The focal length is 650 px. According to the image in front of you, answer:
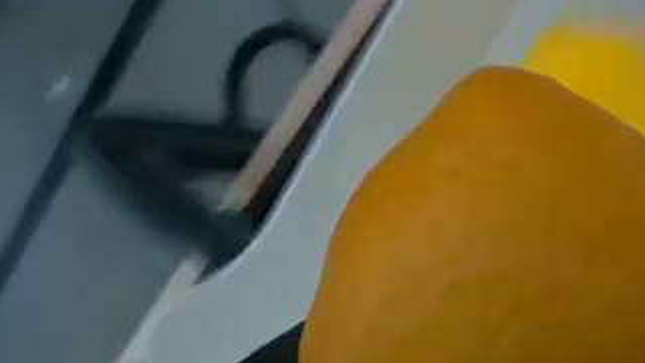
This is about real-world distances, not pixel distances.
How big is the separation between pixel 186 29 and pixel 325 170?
139.5cm

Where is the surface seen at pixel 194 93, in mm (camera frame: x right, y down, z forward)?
(-264, -184, 1491)

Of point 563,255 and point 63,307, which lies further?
point 63,307

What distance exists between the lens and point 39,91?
1.793 meters

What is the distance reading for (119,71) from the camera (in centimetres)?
162.1

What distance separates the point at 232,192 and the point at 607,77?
0.472 feet

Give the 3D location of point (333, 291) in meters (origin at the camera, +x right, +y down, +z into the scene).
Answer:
(0.001, 0.013, 0.076)

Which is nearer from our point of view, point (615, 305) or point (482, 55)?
point (615, 305)

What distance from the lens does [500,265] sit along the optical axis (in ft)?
0.214

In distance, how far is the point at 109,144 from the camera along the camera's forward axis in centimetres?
25.0

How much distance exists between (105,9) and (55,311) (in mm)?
751

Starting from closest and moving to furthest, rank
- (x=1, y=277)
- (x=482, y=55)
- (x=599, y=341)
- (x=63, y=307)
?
(x=599, y=341) → (x=482, y=55) → (x=63, y=307) → (x=1, y=277)

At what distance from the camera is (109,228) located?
64.92 inches

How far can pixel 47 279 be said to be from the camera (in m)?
1.784

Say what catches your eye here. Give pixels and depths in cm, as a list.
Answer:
- orange fruit (525,329): 6.3 cm
- yellow fruit (605,77): 17.7 cm

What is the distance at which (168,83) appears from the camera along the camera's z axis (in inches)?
60.41

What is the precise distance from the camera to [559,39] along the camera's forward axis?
19.2 cm
